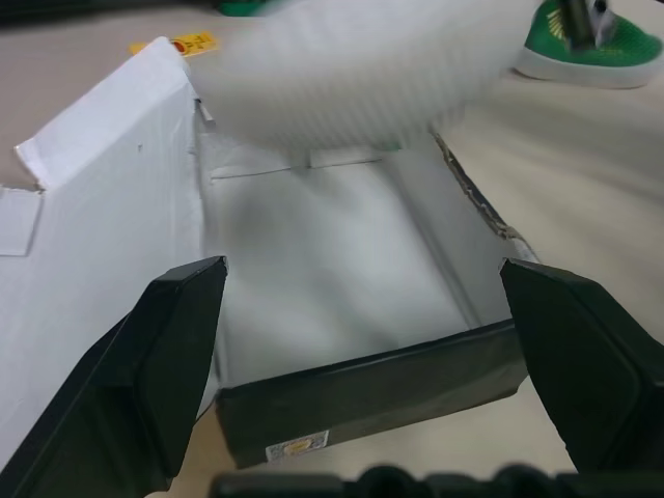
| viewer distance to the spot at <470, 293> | 211mm |
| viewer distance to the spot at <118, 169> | 220mm |
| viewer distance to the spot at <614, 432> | 64mm |
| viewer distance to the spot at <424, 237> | 246mm |
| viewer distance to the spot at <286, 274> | 224mm |
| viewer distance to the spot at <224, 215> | 247mm |
